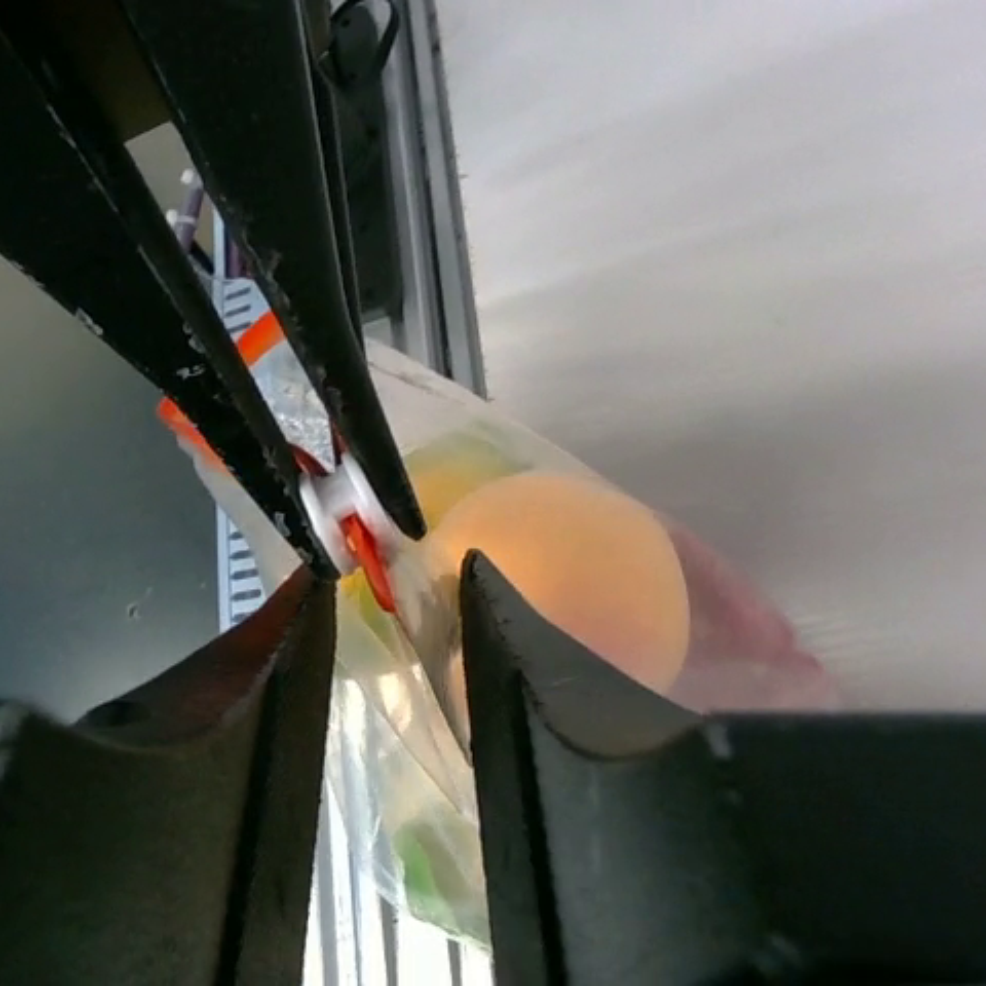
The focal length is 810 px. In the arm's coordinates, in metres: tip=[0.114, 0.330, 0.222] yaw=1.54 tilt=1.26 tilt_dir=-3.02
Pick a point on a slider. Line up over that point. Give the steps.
Slider: pixel (346, 506)
Where the gripper would land: (609, 693)
Gap right in the image: about 0.001 m
Gap up in the image: about 0.010 m
Image right, in the arm's axes = (cos(yaw), sin(yaw)) = (cos(1.54), sin(1.54)) = (0.031, 1.000)
Image up, in the arm's axes = (-sin(yaw), cos(yaw)) = (-1.000, 0.031)
Move = gap right * image right + gap up * image up = 0.001 * (0.031, 1.000) + 0.010 * (-1.000, 0.031) = (-0.010, 0.001) m
Target = tip + move = (0.114, 0.330) + (-0.010, 0.001) = (0.104, 0.331) m
Length of the move = sqrt((-0.010)^2 + 0.001^2) = 0.010 m
Lined up before the move (within 0.02 m)? 0.010 < 0.02, so yes
